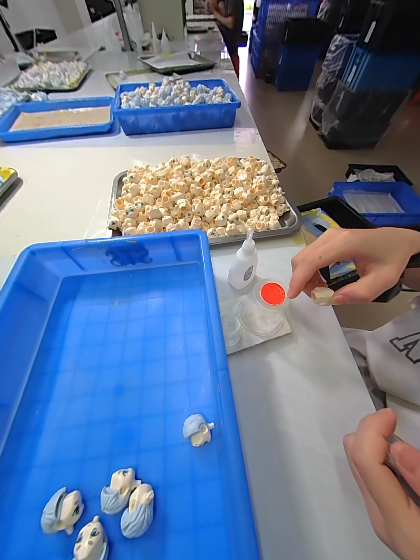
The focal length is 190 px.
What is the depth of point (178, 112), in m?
0.573
